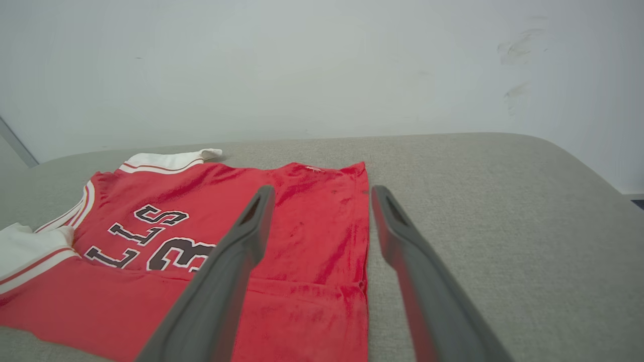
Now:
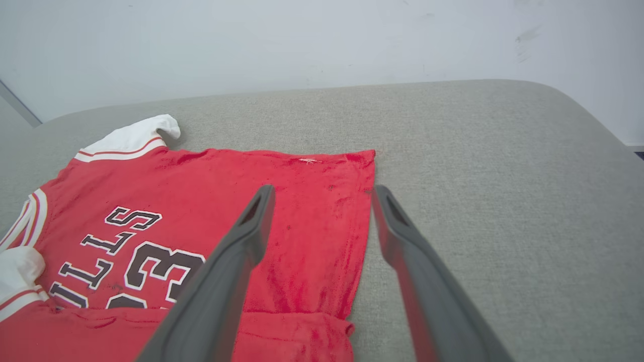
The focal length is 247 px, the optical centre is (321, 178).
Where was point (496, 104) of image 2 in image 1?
[493, 158]
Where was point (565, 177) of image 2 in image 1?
[574, 237]
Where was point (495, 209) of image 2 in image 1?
[506, 273]
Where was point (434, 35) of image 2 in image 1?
[427, 92]
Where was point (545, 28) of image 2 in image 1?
[532, 85]
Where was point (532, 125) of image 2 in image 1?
[532, 180]
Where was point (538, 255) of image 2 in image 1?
[558, 329]
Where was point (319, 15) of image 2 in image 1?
[318, 72]
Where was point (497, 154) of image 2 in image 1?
[501, 211]
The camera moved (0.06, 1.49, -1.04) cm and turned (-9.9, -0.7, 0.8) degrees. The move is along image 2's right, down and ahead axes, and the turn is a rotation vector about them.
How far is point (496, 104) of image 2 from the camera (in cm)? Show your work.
Match in image 1: (493, 158)
Lens distortion: small
Corrected for the turn = (493, 158) rotated by (9.9, 0.7, -0.8) degrees = (502, 111)
Disparity in y = 111 - 104 = 7 px, too small to triangulate
Depth ~ 35.0 cm
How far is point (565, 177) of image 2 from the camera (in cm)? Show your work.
Match in image 1: (574, 237)
Lens distortion: too large to triangulate
Depth ~ 24.6 cm
